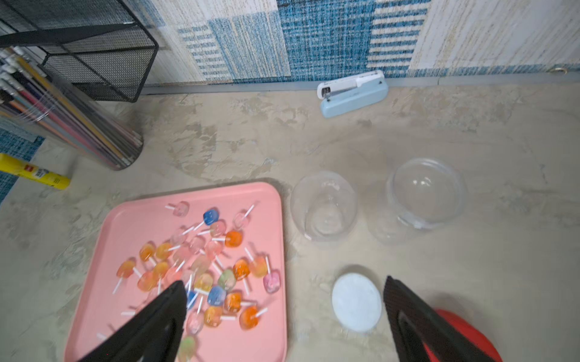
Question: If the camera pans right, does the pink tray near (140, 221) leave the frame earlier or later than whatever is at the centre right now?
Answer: earlier

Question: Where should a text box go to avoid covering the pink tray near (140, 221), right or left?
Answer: right

